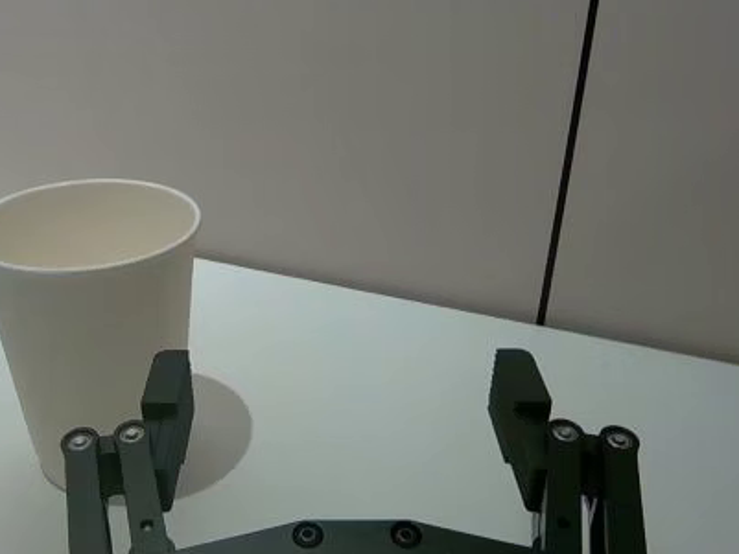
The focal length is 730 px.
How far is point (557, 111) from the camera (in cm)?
38.4
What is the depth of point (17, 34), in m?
0.493
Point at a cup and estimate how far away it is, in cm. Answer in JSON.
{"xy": [61, 278], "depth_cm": 24.4}
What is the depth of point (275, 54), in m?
0.430
